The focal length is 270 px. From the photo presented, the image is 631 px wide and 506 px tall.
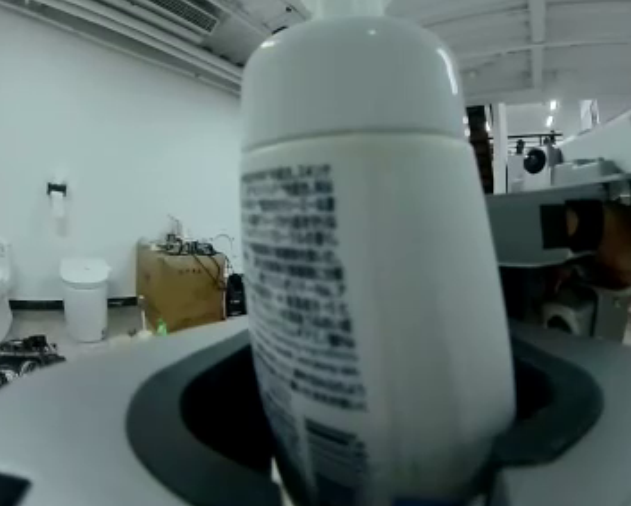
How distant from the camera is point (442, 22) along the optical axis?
1623 mm

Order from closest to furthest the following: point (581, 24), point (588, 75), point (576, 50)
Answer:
point (581, 24), point (576, 50), point (588, 75)

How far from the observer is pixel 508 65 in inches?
77.99

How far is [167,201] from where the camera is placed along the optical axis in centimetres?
271.7

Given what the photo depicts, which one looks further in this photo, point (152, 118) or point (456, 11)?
point (152, 118)

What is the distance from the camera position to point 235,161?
319.7cm

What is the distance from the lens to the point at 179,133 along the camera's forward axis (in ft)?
8.617

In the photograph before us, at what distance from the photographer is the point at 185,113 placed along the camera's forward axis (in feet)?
8.561

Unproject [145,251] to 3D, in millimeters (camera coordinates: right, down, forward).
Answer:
(-1550, 42, 2362)

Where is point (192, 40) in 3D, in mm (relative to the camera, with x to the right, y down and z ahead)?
(-1284, -1930, 1994)

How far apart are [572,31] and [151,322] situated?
4.620 metres

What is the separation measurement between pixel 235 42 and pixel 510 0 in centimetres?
279.3

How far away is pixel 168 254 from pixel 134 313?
0.830 m

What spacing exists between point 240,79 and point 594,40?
3583mm

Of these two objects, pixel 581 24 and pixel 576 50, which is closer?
pixel 581 24

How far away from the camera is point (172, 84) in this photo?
2.416 meters

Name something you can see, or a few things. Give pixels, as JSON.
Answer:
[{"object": "white Dove pump bottle", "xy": [374, 320]}]

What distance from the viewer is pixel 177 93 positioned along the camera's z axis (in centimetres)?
248.4
